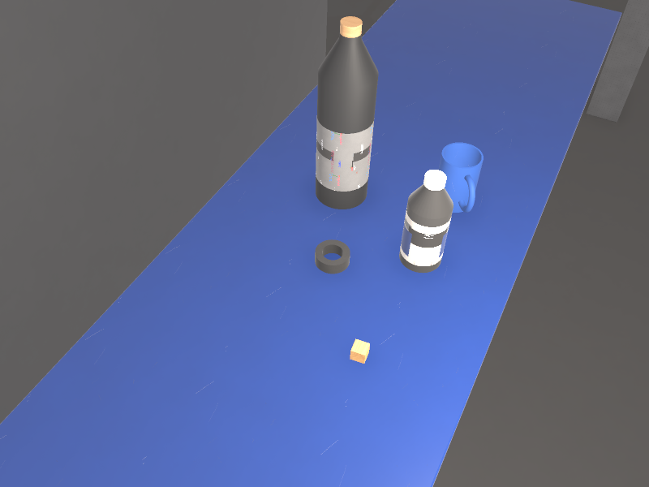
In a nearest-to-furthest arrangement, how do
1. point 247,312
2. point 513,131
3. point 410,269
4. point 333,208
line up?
point 247,312 → point 410,269 → point 333,208 → point 513,131

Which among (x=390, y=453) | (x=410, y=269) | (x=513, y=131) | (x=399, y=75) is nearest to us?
(x=390, y=453)

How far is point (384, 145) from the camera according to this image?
4.011ft

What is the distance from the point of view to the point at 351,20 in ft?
2.981

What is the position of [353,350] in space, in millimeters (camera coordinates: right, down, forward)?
(38, 142, 883)

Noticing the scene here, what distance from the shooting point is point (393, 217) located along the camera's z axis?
3.582ft

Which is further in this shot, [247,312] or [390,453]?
[247,312]

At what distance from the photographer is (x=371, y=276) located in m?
1.001

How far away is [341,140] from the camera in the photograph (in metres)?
0.999

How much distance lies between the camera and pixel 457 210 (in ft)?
3.608

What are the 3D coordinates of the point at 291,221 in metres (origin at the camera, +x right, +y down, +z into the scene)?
(-0.053, -0.036, 1.079)

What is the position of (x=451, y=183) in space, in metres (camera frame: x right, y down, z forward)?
(0.203, -0.095, 1.063)

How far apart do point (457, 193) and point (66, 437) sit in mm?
671

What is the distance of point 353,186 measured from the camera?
1.068m

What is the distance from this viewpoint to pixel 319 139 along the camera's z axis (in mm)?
1028

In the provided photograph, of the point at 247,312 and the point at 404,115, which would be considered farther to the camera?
the point at 404,115

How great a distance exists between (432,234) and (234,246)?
12.18 inches

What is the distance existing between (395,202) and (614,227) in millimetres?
1628

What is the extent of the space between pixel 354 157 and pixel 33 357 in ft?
2.516

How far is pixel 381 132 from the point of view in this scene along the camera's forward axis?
125.0cm

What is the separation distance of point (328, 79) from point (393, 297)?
326mm

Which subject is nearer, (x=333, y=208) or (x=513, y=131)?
(x=333, y=208)

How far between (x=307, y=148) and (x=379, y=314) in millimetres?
392
